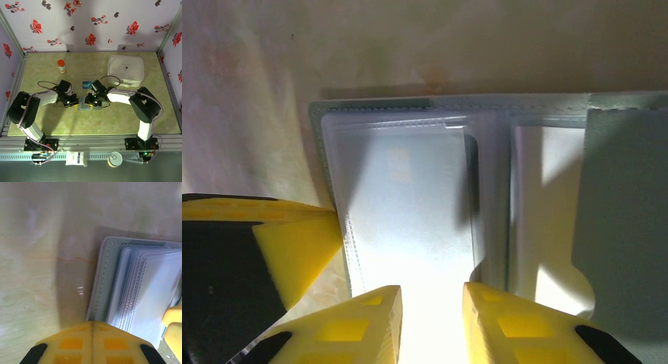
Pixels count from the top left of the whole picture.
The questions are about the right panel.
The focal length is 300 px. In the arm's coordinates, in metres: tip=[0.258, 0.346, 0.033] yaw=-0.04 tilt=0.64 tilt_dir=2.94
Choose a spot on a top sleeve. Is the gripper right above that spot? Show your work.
Top sleeve: at (410, 197)
Where the gripper would land: (463, 267)
Offset right in the picture: about -0.022 m
Offset up in the picture: about 0.024 m
Picture right, in the arm's axes = (cos(yaw), sin(yaw)) = (cos(-0.04), sin(-0.04)) = (0.999, -0.040)
Picture up, in the arm's axes = (-sin(yaw), cos(yaw)) = (0.040, 0.999)
Move = offset right * picture right + offset up * picture up = -0.022 * (0.999, -0.040) + 0.024 * (0.040, 0.999) = (-0.021, 0.025) m
Target = tip + move = (0.258, 0.346) + (-0.021, 0.025) = (0.237, 0.371) m
Length of the move = sqrt((-0.021)^2 + 0.025^2) = 0.033 m
Lined up (within 0.02 m)? 0.033 >= 0.02, so no
